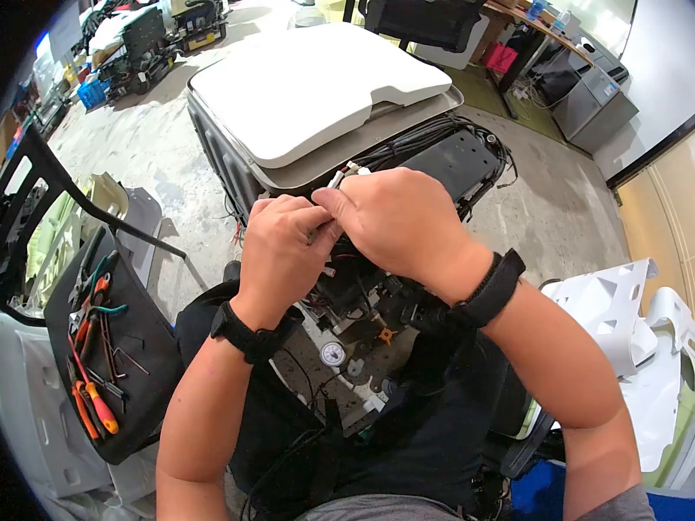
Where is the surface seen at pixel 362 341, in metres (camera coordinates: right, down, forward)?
(0.041, 0.241, 0.772)

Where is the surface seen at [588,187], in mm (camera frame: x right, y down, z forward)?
(1757, -584, 1332)

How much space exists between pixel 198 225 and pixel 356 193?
909mm

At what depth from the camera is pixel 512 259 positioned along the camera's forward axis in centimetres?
16.4

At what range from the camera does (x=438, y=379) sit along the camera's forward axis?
0.648 metres

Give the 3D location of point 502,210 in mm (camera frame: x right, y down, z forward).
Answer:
(700, -239, 1069)

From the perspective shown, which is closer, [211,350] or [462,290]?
[462,290]

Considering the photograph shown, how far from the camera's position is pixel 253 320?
0.686ft

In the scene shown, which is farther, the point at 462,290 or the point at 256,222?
the point at 256,222

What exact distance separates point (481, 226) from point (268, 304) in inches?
40.59

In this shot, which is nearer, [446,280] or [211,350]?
[446,280]

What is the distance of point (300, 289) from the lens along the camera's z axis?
227 millimetres

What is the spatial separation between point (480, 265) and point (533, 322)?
0.189ft

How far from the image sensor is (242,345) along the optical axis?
2.541ft

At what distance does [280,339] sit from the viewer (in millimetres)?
800

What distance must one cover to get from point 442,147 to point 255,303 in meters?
0.311

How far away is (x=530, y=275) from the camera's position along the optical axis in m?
0.977

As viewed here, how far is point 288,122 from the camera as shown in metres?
0.282

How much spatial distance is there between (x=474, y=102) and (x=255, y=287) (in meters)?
1.757

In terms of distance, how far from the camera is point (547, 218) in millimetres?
1110

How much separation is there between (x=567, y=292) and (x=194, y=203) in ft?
4.782
